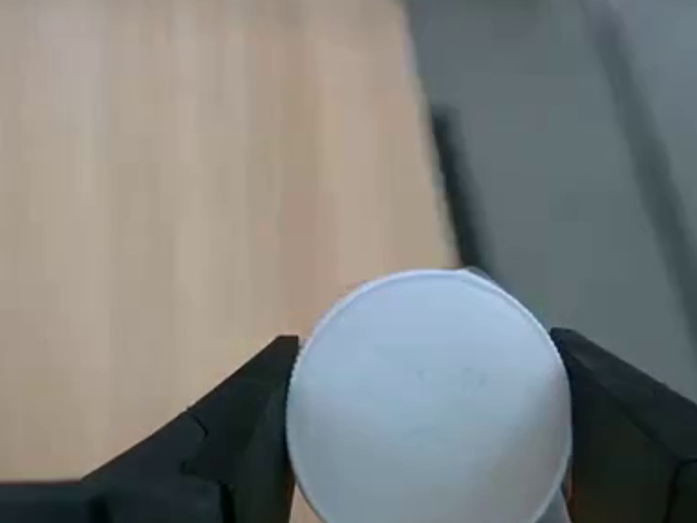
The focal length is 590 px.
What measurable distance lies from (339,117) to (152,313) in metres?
0.114

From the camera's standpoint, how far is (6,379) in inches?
7.08

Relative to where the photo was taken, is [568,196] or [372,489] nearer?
[372,489]

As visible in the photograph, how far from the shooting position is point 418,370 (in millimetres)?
90

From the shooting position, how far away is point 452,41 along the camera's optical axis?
1.579m

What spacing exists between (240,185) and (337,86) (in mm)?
68

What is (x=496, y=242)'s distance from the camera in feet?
4.545

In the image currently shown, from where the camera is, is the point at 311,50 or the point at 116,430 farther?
the point at 311,50

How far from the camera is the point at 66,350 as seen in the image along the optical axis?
0.189m

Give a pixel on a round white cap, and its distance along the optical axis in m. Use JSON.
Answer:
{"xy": [428, 417], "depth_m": 0.088}

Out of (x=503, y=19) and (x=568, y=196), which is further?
(x=503, y=19)

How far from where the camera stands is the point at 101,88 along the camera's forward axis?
0.223 meters

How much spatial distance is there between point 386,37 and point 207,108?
97mm

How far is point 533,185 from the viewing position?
1493 mm

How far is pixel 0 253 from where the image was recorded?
191mm

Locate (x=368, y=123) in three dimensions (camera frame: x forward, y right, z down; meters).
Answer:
(0.259, 0.009, -0.060)

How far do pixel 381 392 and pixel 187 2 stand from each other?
0.714 feet

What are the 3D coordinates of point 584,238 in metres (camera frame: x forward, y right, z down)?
(1.492, 0.595, -0.058)
